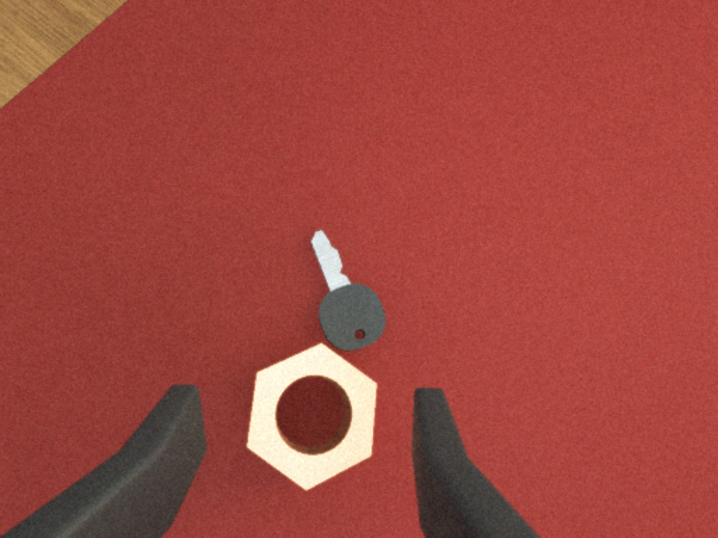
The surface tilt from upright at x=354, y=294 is 90°.
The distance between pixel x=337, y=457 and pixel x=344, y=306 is 54 mm.
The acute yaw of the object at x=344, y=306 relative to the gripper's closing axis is 67°.
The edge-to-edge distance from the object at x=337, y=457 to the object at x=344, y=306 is 4 mm.
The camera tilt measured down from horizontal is 74°.
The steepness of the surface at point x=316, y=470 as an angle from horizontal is 0°.
